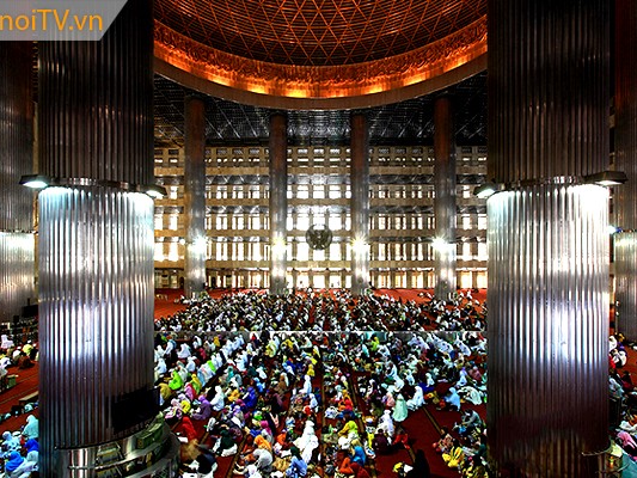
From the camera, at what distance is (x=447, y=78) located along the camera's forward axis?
24.4 meters

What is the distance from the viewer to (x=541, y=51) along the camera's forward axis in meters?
5.25

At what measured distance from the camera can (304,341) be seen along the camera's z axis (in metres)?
13.5

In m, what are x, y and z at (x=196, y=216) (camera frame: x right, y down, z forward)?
(-7.75, -1.40, 25.95)

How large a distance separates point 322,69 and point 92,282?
2682 centimetres

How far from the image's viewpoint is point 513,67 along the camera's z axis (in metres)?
5.46

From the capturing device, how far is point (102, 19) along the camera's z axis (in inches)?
211

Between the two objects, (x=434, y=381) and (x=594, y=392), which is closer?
(x=594, y=392)

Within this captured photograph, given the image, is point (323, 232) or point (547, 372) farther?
point (323, 232)

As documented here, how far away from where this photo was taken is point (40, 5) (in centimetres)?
522

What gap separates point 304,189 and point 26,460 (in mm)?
31816

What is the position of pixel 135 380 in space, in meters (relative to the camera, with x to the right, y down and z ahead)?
(-2.56, 1.98, 5.70)

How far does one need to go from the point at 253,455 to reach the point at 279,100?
2534 cm

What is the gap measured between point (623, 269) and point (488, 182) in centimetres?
1296

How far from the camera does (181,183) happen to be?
36.9 m

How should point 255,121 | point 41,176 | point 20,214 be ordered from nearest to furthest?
1. point 41,176
2. point 20,214
3. point 255,121

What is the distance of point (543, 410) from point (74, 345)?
6.02 m

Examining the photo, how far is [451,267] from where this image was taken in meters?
26.6

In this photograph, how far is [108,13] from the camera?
5.39 meters

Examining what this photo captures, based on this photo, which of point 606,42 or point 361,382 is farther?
point 361,382

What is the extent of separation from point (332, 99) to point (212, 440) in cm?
2499

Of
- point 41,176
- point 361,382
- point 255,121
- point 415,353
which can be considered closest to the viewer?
point 41,176

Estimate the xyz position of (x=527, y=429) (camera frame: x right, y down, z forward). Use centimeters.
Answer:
(268, 245, 532)
